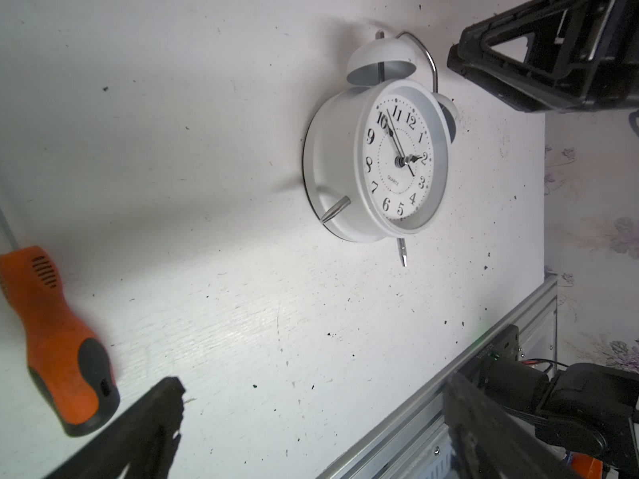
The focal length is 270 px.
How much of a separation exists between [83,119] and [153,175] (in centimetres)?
3.7

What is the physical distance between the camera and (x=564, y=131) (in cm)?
52.1

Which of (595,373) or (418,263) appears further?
(595,373)

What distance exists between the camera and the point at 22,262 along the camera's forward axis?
11.0 cm

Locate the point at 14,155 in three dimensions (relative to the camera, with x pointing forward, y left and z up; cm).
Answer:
(11.6, 13.6, 3.5)

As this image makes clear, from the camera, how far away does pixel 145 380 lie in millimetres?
152

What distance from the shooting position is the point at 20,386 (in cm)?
12.3

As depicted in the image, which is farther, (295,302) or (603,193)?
(603,193)

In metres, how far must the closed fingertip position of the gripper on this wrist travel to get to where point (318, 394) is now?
0.149

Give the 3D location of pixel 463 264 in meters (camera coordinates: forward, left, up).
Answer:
(0.351, -0.185, -0.030)

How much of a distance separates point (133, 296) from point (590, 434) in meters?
0.425

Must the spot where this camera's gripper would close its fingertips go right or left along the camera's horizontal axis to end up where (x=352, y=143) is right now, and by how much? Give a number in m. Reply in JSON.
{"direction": "right", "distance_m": 0.023}

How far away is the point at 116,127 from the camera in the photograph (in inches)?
5.34

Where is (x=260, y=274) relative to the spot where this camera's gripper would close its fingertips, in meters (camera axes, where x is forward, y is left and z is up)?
(0.092, 0.040, 0.026)

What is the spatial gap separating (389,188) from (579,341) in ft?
2.149

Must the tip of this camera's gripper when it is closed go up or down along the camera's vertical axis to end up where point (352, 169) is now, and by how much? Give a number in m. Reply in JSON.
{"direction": "up", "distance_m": 0.091}

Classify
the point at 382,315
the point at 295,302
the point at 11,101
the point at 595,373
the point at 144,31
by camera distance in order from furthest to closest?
the point at 595,373 > the point at 382,315 > the point at 295,302 > the point at 144,31 > the point at 11,101

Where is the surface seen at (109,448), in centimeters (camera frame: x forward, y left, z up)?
(6.2, 4.9, -4.6)

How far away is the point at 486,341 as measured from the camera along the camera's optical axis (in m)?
0.398

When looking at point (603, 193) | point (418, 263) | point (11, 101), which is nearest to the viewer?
point (11, 101)

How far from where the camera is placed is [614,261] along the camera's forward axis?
0.506 m

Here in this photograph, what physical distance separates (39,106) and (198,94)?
0.072 meters

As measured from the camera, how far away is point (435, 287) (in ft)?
1.036

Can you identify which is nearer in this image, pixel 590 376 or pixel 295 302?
pixel 295 302

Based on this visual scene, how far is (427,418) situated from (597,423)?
160mm

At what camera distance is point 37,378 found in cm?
11.1

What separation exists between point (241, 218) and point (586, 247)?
67.1 centimetres
